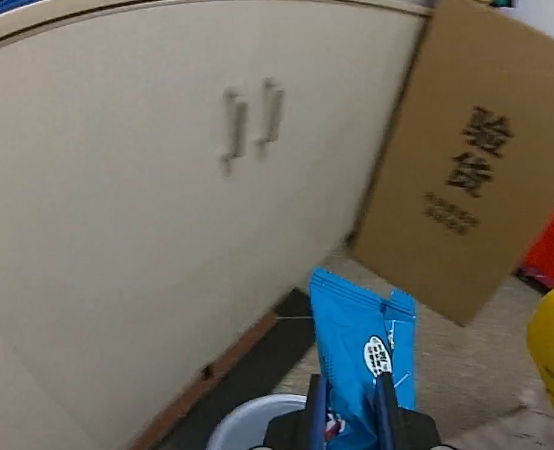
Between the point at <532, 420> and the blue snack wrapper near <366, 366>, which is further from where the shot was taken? The point at <532, 420> is the farther one.
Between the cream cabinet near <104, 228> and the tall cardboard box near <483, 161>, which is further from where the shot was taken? The tall cardboard box is the farther one.
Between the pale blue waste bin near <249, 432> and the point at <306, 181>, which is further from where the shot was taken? The point at <306, 181> is the farther one.
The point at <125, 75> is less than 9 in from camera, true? No.
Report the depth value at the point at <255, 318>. I'd say 859 mm.
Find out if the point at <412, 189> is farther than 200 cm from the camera No.
